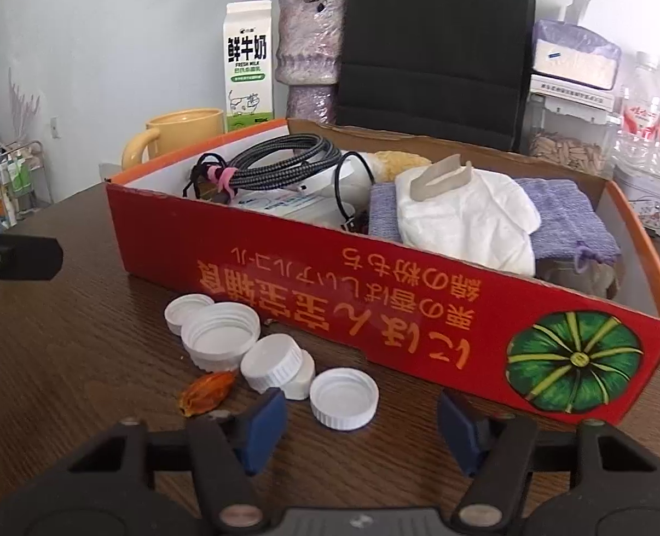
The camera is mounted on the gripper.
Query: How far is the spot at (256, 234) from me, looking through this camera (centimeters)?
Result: around 19.3 centimeters
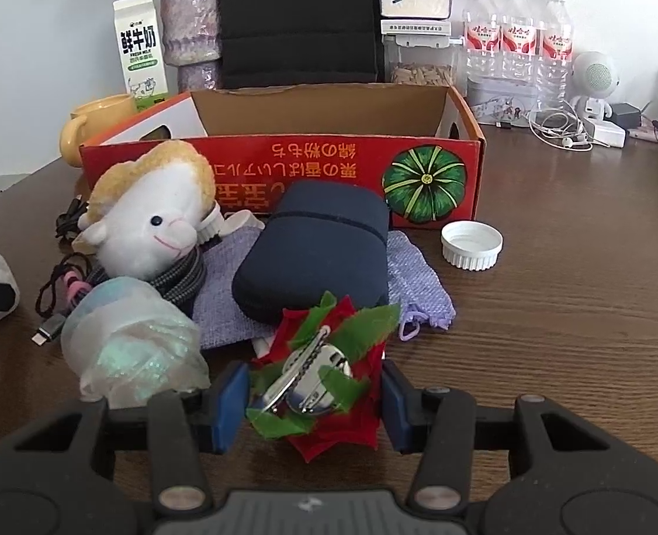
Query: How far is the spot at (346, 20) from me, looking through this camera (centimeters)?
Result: around 57.4 centimeters
